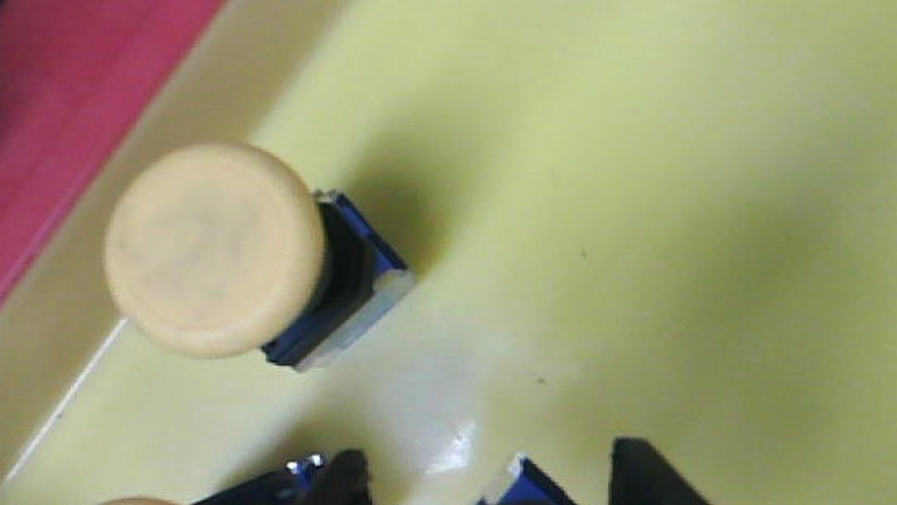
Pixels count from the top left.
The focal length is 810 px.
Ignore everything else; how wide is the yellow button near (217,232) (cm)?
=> 3.8
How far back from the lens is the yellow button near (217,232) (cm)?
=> 14.3
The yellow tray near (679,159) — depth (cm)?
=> 21.1
